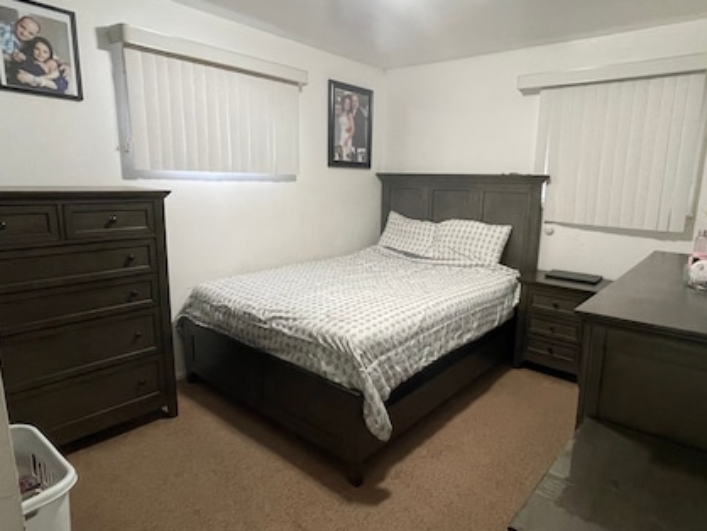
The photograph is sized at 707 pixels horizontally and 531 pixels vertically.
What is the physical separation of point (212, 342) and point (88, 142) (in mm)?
1286

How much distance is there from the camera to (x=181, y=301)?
291 centimetres

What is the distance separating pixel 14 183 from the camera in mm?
2289

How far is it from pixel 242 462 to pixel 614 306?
69.7 inches

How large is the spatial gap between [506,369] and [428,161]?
6.31 ft

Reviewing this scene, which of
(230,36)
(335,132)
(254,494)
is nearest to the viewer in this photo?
(254,494)

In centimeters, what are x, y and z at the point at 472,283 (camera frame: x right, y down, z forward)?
(81, 12, 281)

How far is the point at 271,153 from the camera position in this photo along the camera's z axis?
3.22m

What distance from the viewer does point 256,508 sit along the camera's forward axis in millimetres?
1824

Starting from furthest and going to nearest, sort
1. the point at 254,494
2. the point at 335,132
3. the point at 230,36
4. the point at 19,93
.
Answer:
the point at 335,132 → the point at 230,36 → the point at 19,93 → the point at 254,494

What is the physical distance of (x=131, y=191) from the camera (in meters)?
2.17

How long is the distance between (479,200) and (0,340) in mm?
3062

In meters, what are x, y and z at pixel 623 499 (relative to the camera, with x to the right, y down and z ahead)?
(0.64, 0.55, 0.97)

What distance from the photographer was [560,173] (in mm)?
3100

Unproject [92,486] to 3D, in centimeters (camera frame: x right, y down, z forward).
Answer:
(-112, 96, 198)

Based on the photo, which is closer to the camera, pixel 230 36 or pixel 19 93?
pixel 19 93

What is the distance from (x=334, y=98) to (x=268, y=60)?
2.20 feet

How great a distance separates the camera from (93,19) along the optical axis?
7.93 feet

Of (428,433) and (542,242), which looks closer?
(428,433)

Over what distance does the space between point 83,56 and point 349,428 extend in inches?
92.7

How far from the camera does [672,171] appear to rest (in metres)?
2.63

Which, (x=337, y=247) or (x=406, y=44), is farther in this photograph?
(x=337, y=247)

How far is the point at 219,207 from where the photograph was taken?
3.03 meters
